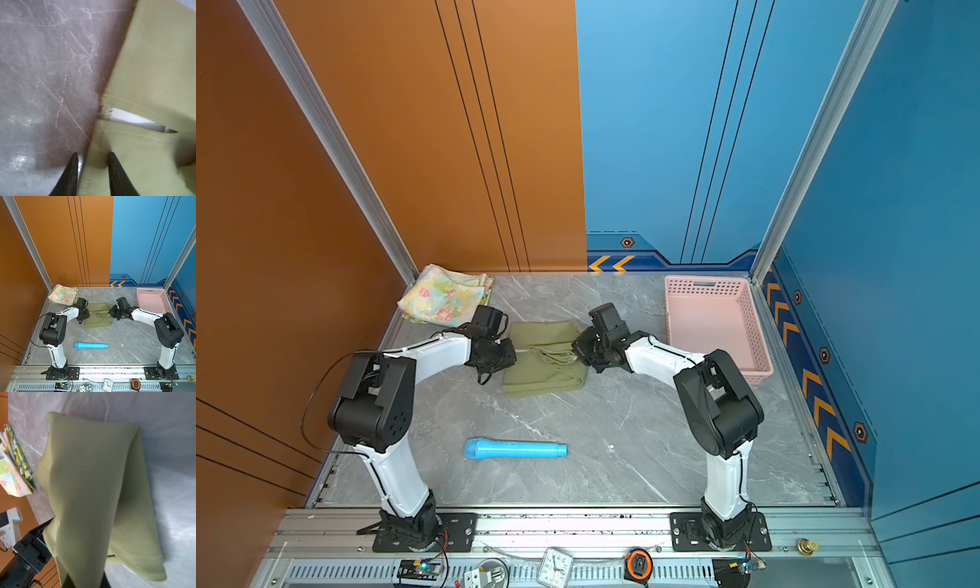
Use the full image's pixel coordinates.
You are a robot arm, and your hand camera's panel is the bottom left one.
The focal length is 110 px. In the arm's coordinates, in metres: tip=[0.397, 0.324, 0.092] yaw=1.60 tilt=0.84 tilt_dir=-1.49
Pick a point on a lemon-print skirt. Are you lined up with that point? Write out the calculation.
Lemon-print skirt: at (20, 460)
Spot straight below the gripper: (128, 509)
Gap right in the image ≈ -0.374 m
Gap up in the image ≈ -0.015 m, ignoring height (the point only appears above the landing spot because of the viewpoint)
Image right, in the arm's axes = (cos(yaw), sin(yaw)) = (cos(1.60), sin(1.60)) = (-0.029, 1.000)
Image up, in the arm's axes = (-sin(yaw), cos(yaw)) = (-1.000, -0.029)
Move = gap right × image right + gap up × image up = -0.374 × (-0.029, 1.000) + (-0.015) × (-1.000, -0.029) = (0.026, -0.374) m
Target = tip + move = (0.397, 0.324) + (0.026, -0.374) = (0.423, -0.050) m
Distance to move = √(0.026² + (-0.374)²) = 0.375 m
Lined up (within 0.02 m)? 0.375 ≥ 0.02, so no
